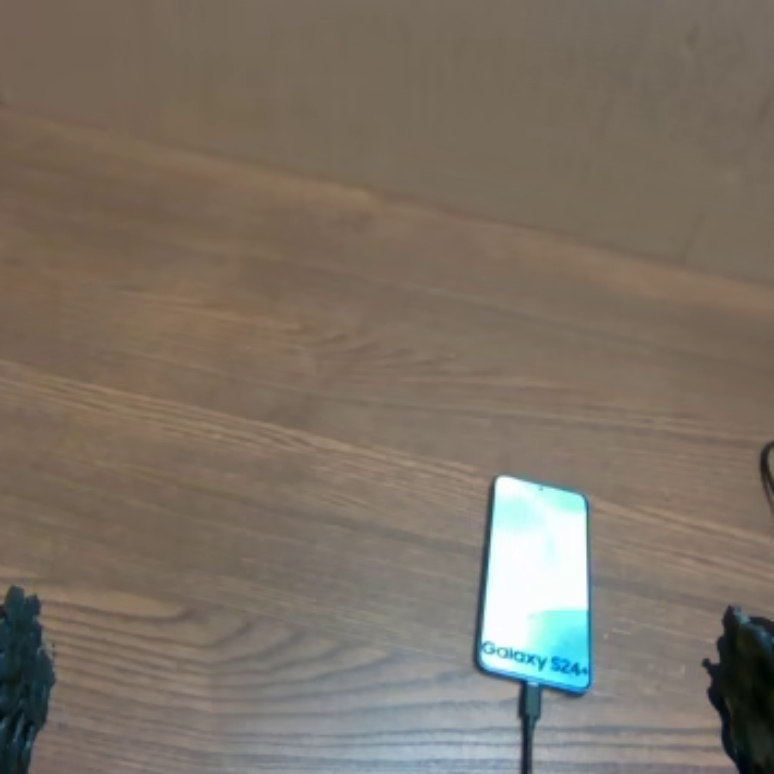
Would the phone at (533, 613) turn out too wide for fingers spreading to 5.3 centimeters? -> yep
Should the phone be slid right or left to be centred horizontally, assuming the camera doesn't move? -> left
